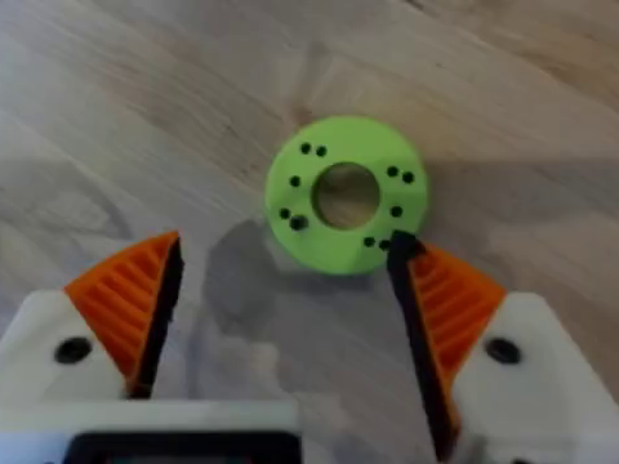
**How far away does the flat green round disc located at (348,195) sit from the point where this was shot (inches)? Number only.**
11

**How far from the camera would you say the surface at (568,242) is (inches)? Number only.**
10

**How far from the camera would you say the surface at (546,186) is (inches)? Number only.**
10

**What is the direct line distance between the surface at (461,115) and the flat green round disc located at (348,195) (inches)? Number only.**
3

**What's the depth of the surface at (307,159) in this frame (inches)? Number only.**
10

